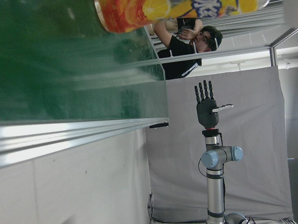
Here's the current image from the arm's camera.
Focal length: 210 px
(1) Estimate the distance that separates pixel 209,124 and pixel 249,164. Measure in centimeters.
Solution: approx 52.7 cm
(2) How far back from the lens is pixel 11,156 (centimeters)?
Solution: Depth: 10.0 cm.
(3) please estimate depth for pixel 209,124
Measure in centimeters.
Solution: Roughly 115.5 cm from the viewpoint.
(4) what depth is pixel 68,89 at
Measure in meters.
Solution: 0.157 m, roughly.
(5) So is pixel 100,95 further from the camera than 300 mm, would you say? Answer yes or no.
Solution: No
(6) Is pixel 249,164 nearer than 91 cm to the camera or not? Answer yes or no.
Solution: No
